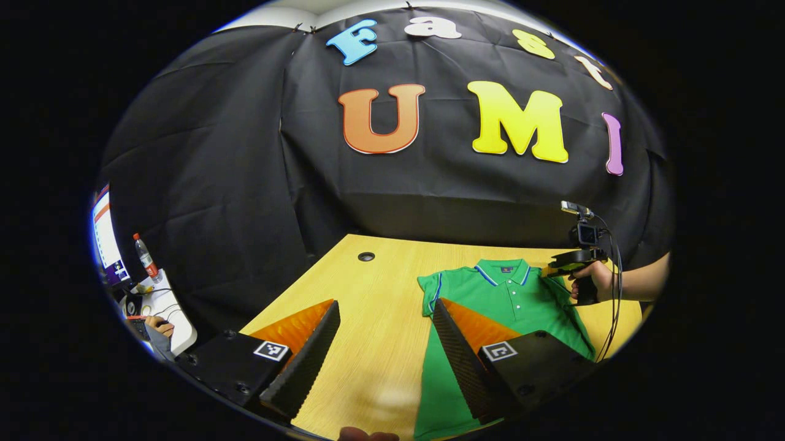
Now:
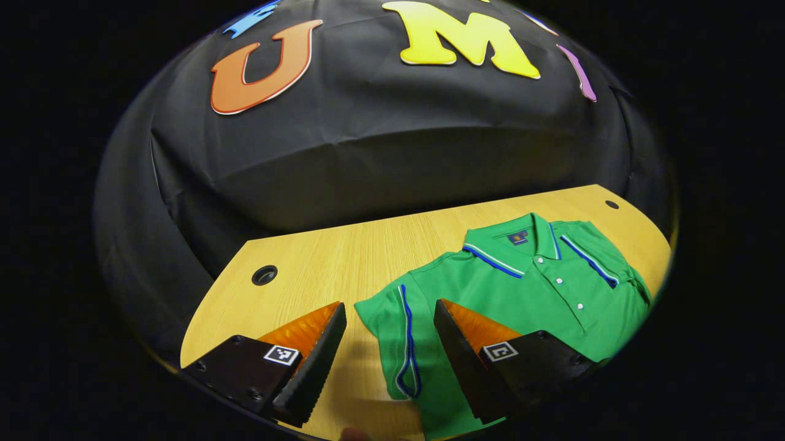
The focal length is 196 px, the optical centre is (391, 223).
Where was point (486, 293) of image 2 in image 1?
[474, 287]
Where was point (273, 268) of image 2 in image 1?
[372, 254]
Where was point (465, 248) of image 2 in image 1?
[475, 267]
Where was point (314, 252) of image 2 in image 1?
[396, 251]
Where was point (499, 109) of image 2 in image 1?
[524, 190]
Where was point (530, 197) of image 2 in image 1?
[533, 248]
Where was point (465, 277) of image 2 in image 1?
[468, 278]
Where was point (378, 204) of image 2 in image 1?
[439, 233]
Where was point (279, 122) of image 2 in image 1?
[395, 173]
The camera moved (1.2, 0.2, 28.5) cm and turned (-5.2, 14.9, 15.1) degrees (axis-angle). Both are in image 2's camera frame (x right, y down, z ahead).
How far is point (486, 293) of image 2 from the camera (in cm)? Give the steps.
Same point in image 1: (474, 287)
Lens distortion: too large to triangulate
Depth: about 18.7 cm
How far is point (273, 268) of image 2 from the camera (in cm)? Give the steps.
Same point in image 1: (372, 254)
Lens distortion: too large to triangulate
Depth: about 28.8 cm
